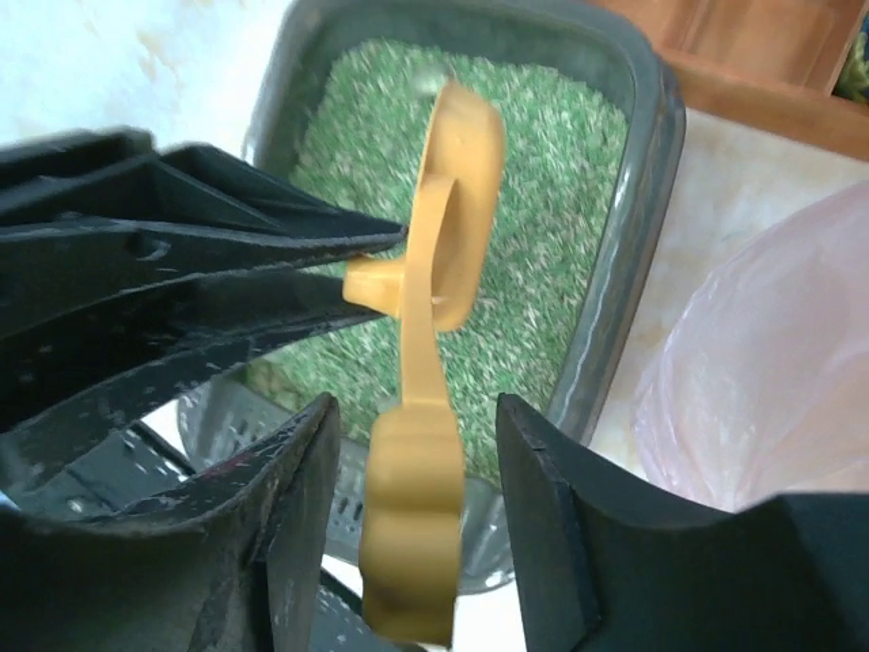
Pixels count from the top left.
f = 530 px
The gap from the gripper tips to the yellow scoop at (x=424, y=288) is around 3cm.
